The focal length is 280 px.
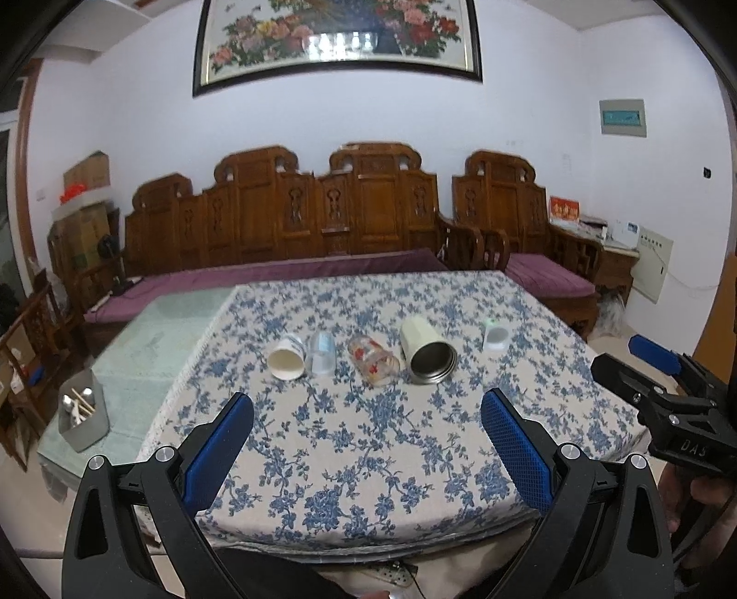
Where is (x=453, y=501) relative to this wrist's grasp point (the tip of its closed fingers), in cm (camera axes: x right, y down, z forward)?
(11.0, 20.9, 16.7)

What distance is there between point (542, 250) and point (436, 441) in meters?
1.739

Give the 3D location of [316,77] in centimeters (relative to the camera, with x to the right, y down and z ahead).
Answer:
(-30.0, -137.1, 120.0)

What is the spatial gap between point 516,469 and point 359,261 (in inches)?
55.68

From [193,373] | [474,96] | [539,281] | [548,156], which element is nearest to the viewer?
[193,373]

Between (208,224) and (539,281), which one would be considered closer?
(539,281)

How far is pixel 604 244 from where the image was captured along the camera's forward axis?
3.868 ft

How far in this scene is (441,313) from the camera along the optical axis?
73.9 cm

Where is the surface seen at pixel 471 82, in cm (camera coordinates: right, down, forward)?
(64.7, -144.9, 124.5)

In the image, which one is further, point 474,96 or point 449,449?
point 474,96

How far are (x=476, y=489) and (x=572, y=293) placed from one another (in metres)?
1.233

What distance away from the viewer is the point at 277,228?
4.961 ft

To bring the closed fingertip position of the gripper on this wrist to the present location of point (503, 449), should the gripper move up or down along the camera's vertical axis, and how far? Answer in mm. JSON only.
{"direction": "down", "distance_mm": 18}

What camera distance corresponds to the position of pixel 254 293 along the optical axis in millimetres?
874

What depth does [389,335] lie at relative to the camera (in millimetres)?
650

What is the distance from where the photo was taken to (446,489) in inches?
12.37

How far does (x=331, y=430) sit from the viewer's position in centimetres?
41.6

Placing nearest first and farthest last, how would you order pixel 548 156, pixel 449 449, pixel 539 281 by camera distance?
pixel 449 449 → pixel 539 281 → pixel 548 156

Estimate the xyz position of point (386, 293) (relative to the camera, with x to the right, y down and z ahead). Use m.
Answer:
(0.054, -0.059, 0.851)

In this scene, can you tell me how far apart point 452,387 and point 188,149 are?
1919 mm

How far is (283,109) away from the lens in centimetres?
127.8

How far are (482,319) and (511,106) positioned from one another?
1.635m

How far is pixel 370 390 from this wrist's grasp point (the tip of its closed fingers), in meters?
0.376

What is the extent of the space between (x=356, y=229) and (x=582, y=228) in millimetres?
1576

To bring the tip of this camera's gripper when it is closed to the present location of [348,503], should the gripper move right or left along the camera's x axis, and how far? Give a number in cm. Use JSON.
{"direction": "left", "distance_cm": 2.5}

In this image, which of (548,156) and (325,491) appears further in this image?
(548,156)

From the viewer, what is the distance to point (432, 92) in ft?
4.217
